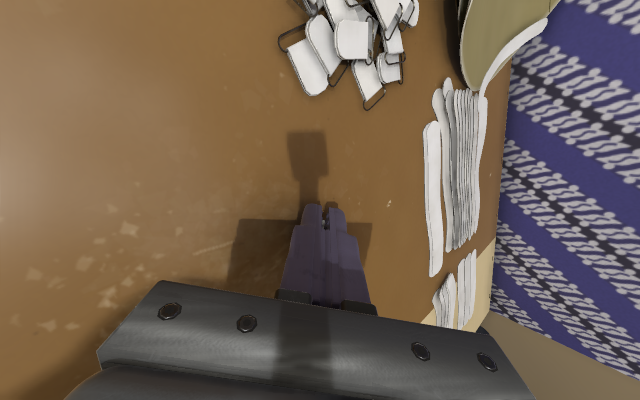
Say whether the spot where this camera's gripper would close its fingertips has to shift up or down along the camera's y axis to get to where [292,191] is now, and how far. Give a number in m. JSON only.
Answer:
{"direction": "up", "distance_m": 0.022}

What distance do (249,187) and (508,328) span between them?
65.4cm

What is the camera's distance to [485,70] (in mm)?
279

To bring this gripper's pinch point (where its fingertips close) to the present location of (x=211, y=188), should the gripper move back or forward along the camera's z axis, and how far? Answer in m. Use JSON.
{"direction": "back", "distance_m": 0.029}

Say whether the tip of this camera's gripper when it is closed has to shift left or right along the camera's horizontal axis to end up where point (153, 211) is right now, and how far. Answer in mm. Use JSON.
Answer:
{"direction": "left", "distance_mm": 79}

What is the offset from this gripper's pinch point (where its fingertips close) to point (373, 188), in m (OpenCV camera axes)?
(0.046, -0.026, 0.050)

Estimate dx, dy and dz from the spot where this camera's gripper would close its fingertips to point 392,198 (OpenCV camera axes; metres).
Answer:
(0.068, -0.018, 0.070)

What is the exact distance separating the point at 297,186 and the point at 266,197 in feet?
0.075

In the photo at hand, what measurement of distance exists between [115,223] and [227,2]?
0.377 ft

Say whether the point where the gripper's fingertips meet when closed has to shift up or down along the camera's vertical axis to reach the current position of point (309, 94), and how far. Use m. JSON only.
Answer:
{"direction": "up", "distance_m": 0.082}

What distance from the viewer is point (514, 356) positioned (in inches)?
20.70

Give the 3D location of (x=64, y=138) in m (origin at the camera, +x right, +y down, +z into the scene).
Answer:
(-0.097, -0.023, 0.089)

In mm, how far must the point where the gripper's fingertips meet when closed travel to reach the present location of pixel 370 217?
71

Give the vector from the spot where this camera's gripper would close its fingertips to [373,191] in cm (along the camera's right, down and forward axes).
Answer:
(4.6, -2.3, 5.1)

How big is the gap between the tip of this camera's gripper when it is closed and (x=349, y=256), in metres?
0.051

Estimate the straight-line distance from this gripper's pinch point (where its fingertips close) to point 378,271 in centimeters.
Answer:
11.1

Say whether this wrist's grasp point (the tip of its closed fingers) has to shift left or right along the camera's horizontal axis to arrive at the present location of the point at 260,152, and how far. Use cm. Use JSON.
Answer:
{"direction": "left", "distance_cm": 3.5}

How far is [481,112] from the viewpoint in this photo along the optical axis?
302 mm

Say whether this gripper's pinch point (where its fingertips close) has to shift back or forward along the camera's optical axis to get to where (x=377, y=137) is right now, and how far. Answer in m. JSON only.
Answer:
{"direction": "forward", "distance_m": 0.041}

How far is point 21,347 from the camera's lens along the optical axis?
0.092 meters
